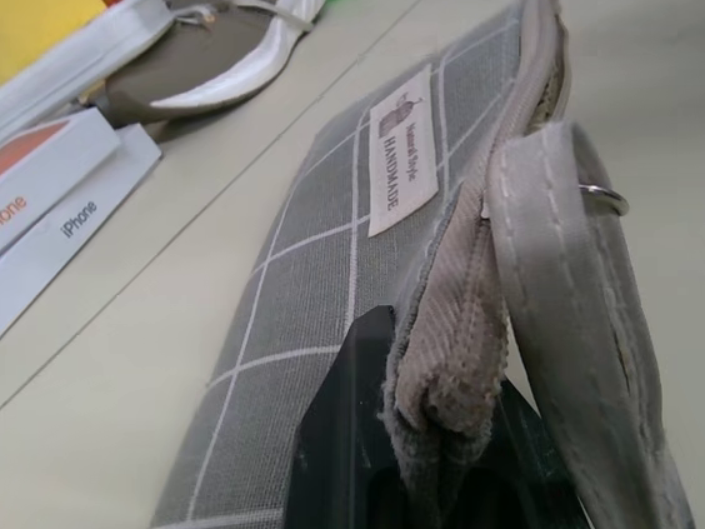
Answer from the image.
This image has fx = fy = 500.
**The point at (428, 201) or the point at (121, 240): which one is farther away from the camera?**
The point at (121, 240), it's more distant.

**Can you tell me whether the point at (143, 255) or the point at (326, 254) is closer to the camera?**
Going with the point at (326, 254).

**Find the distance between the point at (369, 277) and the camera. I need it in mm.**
Estimated at 120 mm.

